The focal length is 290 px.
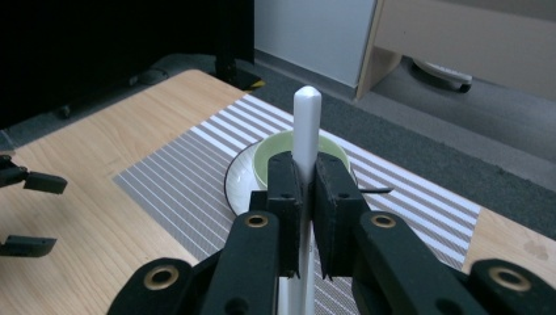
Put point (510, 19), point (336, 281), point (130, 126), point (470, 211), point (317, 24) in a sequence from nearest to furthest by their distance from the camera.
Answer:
point (336, 281) → point (470, 211) → point (130, 126) → point (510, 19) → point (317, 24)

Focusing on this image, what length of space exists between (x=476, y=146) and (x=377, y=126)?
472mm

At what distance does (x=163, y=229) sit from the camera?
367 millimetres

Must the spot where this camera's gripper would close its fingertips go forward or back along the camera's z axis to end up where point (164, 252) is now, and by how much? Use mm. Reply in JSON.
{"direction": "forward", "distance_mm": 232}

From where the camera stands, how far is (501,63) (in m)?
1.122

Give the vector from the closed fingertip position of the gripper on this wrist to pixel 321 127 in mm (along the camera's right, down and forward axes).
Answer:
(218, -155, 1337)

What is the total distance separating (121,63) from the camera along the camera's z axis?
1.503 meters

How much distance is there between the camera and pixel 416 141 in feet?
4.554

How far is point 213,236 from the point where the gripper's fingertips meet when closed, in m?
0.280

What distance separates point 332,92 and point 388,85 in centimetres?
36.7

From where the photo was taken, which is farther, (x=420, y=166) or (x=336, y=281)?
(x=420, y=166)

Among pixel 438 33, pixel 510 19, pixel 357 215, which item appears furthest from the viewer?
pixel 438 33

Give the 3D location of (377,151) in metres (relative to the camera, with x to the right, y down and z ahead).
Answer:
(0.466, -0.026, 1.330)

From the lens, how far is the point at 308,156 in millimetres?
95

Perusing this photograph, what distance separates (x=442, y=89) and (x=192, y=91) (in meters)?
1.642

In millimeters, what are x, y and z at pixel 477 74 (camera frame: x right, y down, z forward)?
(849, -351, 1195)

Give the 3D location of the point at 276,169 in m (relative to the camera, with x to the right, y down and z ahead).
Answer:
(0.000, 0.004, 0.092)

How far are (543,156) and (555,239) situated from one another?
482 mm

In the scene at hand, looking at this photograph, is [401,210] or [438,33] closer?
[401,210]

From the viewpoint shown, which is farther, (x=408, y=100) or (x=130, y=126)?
(x=408, y=100)

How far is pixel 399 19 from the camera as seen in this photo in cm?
127.7

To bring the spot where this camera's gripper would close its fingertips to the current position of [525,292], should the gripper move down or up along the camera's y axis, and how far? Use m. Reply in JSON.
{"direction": "down", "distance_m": 0.017}

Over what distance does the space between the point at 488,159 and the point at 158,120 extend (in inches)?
56.21

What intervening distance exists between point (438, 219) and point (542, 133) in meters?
1.564

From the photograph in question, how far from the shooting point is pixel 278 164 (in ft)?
0.313

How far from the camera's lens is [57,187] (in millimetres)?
361

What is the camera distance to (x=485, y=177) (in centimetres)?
122.8
